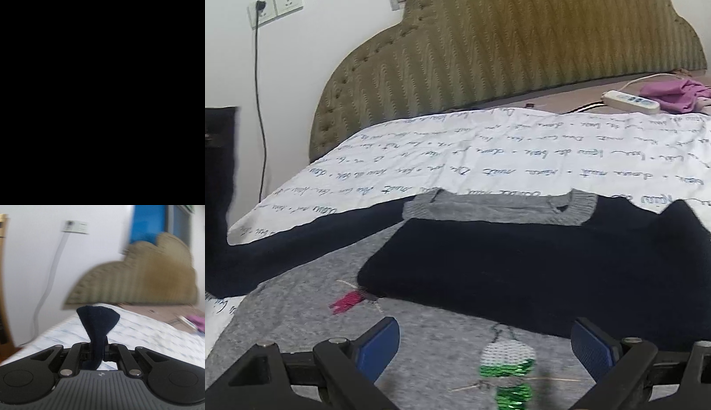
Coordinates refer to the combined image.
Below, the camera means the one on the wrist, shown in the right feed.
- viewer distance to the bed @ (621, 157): 17in
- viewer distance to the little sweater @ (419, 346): 8in
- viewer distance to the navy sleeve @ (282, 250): 14in
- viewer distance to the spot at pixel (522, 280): 9in
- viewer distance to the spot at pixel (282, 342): 9in
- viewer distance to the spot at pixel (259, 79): 33in
